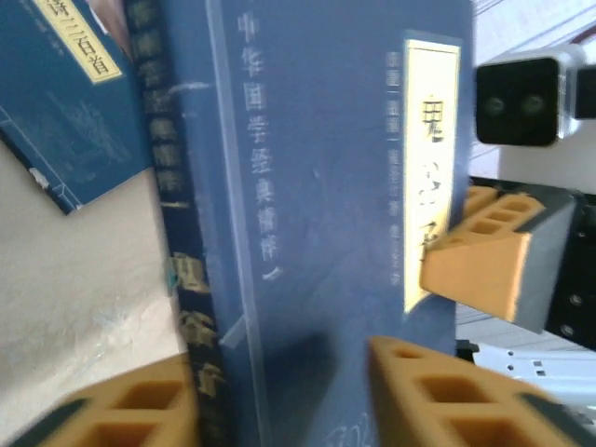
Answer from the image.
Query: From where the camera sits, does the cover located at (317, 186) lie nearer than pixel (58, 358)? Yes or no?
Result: yes
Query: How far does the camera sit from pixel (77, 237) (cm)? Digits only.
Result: 25.0
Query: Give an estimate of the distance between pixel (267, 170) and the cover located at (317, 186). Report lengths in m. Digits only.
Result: 0.016
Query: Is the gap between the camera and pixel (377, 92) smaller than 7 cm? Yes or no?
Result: no
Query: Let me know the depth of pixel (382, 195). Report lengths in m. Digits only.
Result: 0.104
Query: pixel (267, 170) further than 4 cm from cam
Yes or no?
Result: yes
